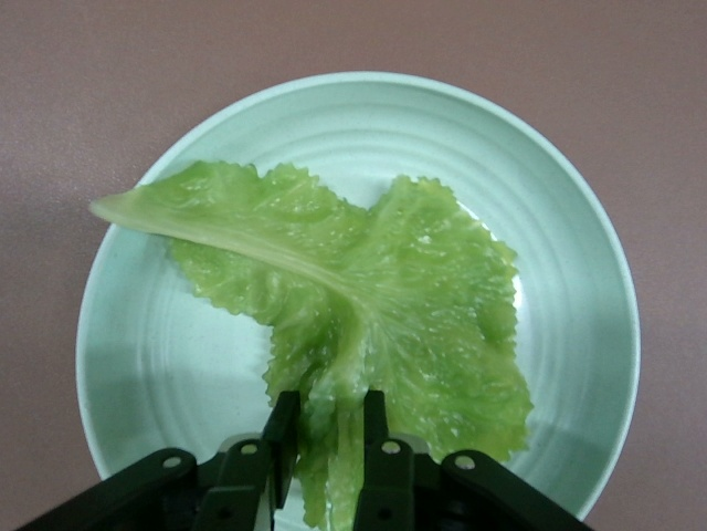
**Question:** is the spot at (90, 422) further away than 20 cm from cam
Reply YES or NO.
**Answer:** NO

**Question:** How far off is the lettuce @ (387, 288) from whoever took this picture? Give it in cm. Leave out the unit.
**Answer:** 15.3

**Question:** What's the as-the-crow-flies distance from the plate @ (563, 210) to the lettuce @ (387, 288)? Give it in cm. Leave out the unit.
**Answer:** 7.3

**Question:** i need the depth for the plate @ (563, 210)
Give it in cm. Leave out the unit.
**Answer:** 16.0

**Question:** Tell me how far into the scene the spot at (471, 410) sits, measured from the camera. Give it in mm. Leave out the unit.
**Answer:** 154

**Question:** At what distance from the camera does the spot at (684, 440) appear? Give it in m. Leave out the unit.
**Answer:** 0.190

